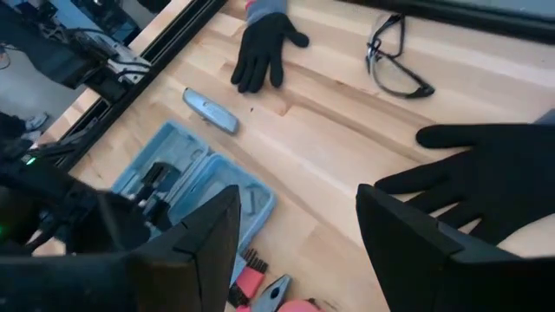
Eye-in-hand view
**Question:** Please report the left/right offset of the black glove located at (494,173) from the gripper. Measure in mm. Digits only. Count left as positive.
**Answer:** -200

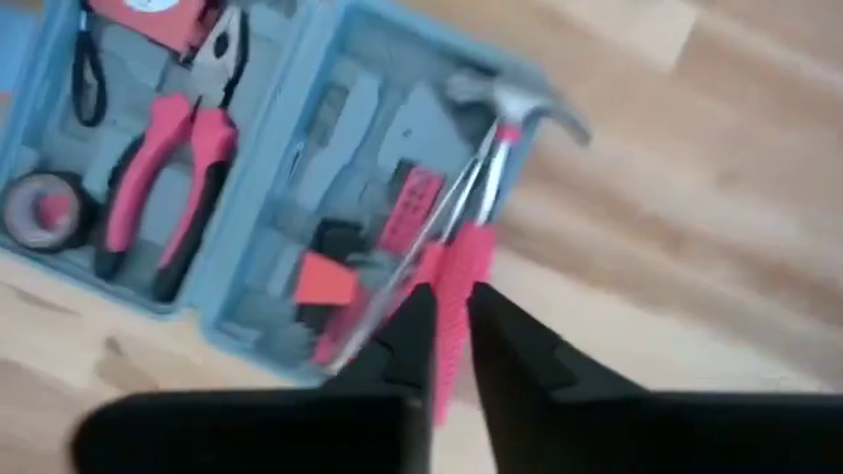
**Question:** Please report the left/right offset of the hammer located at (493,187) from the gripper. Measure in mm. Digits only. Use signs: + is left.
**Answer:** -29

